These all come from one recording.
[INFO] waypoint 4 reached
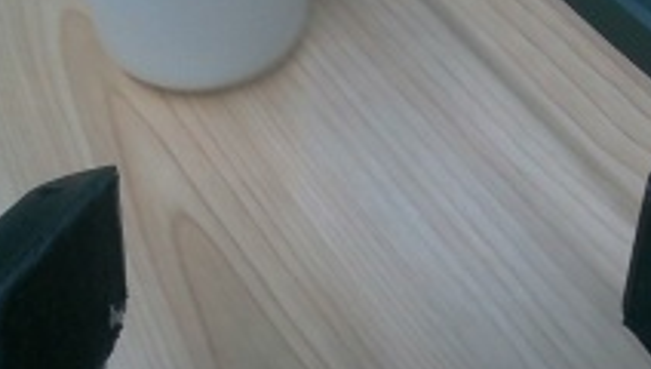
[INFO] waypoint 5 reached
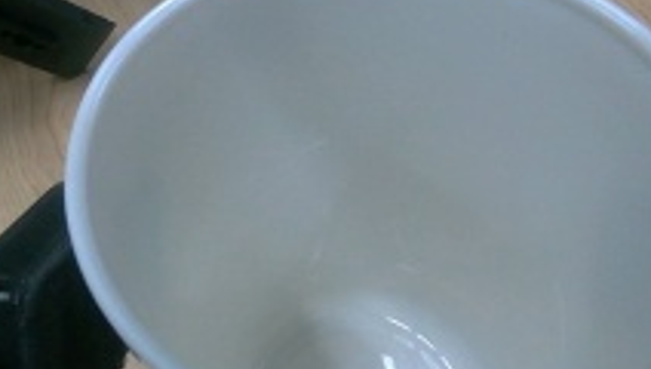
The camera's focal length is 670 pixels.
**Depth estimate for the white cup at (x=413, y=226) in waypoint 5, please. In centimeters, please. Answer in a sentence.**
In camera coordinates, the white cup at (x=413, y=226) in waypoint 5 has a depth of 13.2 cm.

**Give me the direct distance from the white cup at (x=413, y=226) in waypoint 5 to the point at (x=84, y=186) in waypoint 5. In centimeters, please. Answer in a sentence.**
The white cup at (x=413, y=226) in waypoint 5 and the point at (x=84, y=186) in waypoint 5 sit about 7.7 cm from each other.

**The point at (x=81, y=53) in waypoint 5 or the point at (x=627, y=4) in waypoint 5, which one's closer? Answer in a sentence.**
Comparing the point at (x=627, y=4) in waypoint 5 and the point at (x=81, y=53) in waypoint 5, the smaller distance from the camera belongs to the point at (x=81, y=53) in waypoint 5.

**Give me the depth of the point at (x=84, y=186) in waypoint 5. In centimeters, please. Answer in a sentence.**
The camera sees the point at (x=84, y=186) in waypoint 5 at a depth of 6.7 cm.

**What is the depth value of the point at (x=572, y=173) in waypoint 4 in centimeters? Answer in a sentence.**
The z-distance from the camera to the point at (x=572, y=173) in waypoint 4 is 17.9 cm.

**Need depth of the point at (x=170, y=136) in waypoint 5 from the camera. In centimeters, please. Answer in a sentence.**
From where the picture was taken, the point at (x=170, y=136) in waypoint 5 is about 8.8 cm away.

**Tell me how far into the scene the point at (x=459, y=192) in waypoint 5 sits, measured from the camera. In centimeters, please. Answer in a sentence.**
Judging by eye, the point at (x=459, y=192) in waypoint 5 is 11.8 cm from the camera.

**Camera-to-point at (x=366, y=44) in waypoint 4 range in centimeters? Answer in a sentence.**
Along the camera's viewing axis, the point at (x=366, y=44) in waypoint 4 is 20.6 cm out.

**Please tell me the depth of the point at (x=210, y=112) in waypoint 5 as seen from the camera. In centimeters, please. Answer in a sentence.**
The distance from the camera to the point at (x=210, y=112) in waypoint 5 is 9.3 cm.

